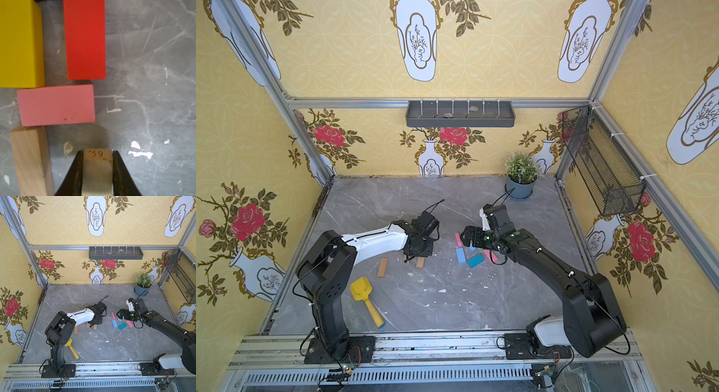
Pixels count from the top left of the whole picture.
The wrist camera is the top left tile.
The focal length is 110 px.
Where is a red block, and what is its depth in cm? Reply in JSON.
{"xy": [84, 38], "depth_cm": 8.0}
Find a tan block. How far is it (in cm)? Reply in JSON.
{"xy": [97, 173], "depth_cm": 7.7}
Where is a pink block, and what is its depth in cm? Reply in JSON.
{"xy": [56, 104], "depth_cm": 8.7}
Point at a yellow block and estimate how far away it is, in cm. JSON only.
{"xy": [17, 44], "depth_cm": 8.1}
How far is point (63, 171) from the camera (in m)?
0.111
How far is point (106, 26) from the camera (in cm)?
9.2
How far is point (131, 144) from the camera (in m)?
0.106
